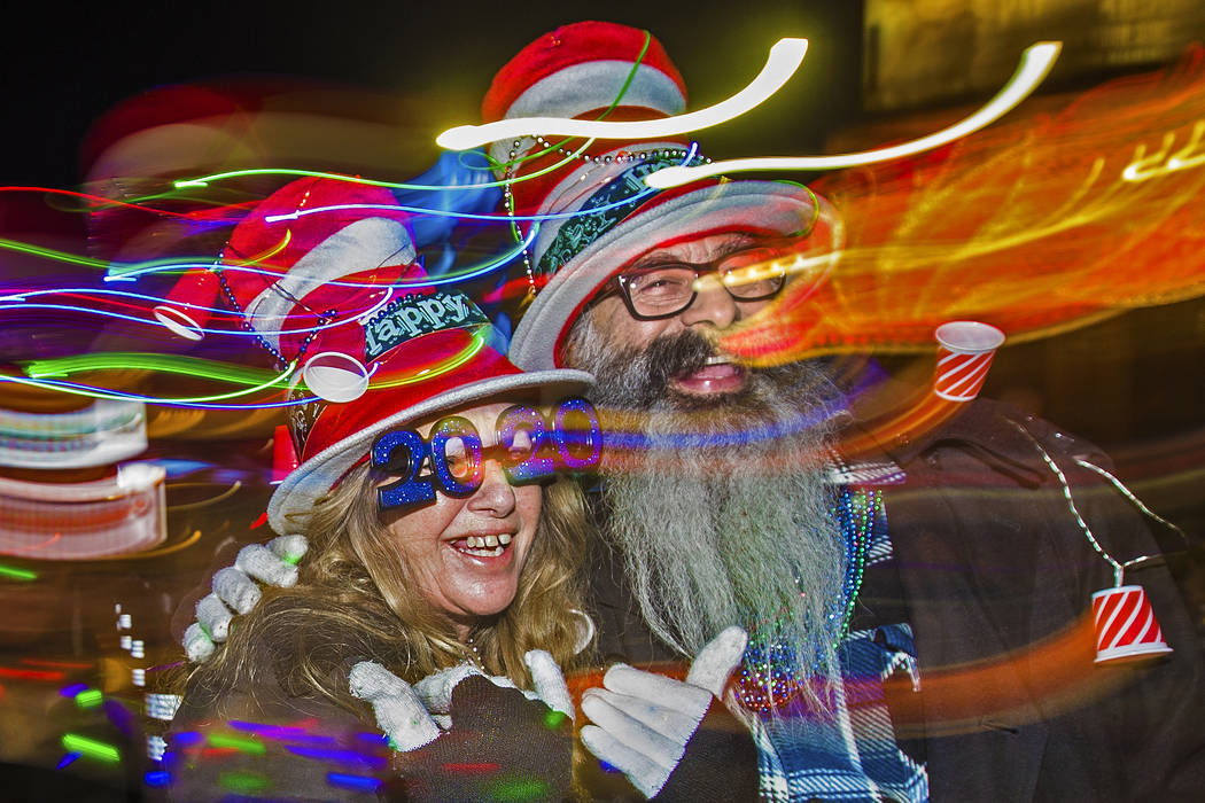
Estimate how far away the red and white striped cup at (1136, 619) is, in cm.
199.1
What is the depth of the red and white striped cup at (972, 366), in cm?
219.5
